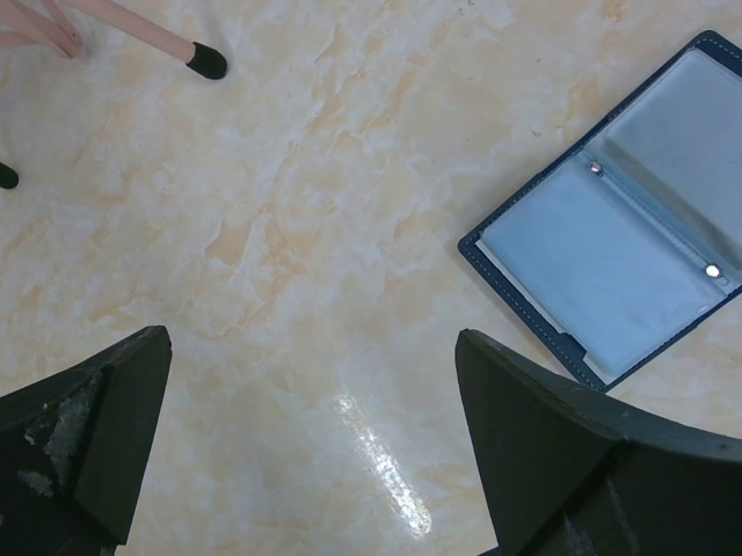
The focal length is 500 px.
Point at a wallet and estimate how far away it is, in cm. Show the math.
Pixel: (642, 231)
Endpoints: (592, 129), (736, 294)
Span in the image = √((736 - 592)² + (294 - 129)²) = 219 px
Physical span ≈ 10.2 cm
Distance = focal length × physical span / span in the image = 500 × 10.2 / 219 = 23.3 cm
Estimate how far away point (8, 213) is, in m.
0.448
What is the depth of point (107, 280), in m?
0.396
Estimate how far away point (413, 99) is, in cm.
30.0
